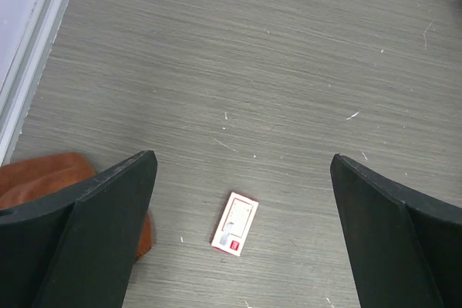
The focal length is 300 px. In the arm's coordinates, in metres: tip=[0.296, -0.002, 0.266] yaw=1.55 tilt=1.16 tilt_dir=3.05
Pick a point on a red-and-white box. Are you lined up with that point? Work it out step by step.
Red-and-white box: at (241, 209)
Spot straight below the gripper: (212, 189)
Error right in the image ≈ 0.036 m
Error up in the image ≈ -0.025 m
Image right, in the arm's axes = (cos(yaw), sin(yaw)) = (cos(1.55), sin(1.55)) = (0.021, 1.000)
Image up, in the arm's axes = (-sin(yaw), cos(yaw)) = (-1.000, 0.021)
Move = error right × image right + error up × image up = 0.036 × (0.021, 1.000) + (-0.025) × (-1.000, 0.021) = (0.026, 0.035) m
Target = tip + move = (0.296, -0.002) + (0.026, 0.035) = (0.322, 0.033) m
Length of the move = √(0.026² + 0.035²) = 0.044 m
Lined up (within 0.02 m)? 0.044 ≥ 0.02, so no
